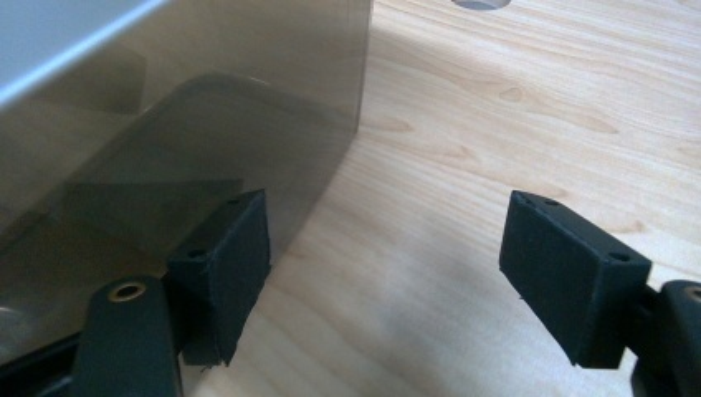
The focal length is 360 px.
range to pixel (486, 282) ... 14.7 cm
pixel (486, 282) to pixel (273, 366) dist ... 9.0 cm
nearest to cam (pixel (640, 30)|pixel (437, 169)) ... pixel (437, 169)
measured depth of pixel (579, 310) ... 7.2 cm
sensor-to-pixel (505, 43) distance ... 24.5 cm
pixel (579, 310)–pixel (640, 30) distance ... 27.5 cm
pixel (273, 366) depth estimate ... 13.0 cm
